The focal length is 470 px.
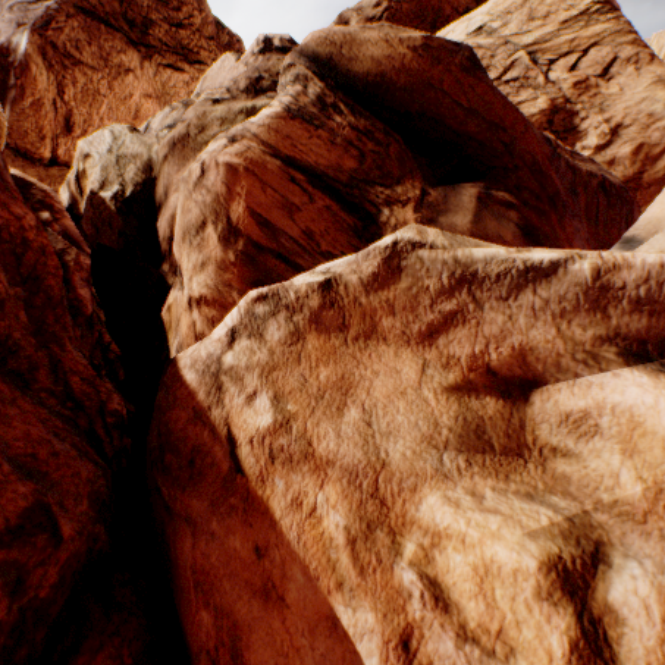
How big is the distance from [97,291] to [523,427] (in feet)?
37.2

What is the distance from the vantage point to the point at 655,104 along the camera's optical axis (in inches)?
1286

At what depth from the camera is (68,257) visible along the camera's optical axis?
753 centimetres

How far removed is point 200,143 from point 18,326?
7.66 metres

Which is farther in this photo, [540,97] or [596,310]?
[540,97]

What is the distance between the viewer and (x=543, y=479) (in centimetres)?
436

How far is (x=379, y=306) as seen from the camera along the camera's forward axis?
5345mm

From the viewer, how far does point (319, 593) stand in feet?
14.7

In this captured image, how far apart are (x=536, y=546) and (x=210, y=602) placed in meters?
3.16

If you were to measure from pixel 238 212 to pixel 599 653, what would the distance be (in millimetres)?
7299

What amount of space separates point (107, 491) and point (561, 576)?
459cm

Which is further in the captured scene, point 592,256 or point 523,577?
point 592,256

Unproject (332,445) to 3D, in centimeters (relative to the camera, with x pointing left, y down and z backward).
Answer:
(2, 118, -483)

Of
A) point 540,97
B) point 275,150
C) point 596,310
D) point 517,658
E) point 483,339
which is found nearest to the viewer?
point 517,658

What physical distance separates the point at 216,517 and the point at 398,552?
193 cm

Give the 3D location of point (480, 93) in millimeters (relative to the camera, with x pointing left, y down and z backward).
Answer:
(-3156, -5188, -11014)

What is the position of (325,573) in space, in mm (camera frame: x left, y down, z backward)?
(84, 2355, -4472)

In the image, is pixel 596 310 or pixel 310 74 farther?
pixel 310 74

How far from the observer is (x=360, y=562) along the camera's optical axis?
434 cm

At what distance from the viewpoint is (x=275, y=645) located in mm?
4399

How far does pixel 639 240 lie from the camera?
6552 millimetres

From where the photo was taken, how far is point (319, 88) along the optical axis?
10.7m

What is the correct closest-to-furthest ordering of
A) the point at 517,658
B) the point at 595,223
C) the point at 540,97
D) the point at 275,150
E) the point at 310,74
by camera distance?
the point at 517,658 < the point at 275,150 < the point at 310,74 < the point at 595,223 < the point at 540,97
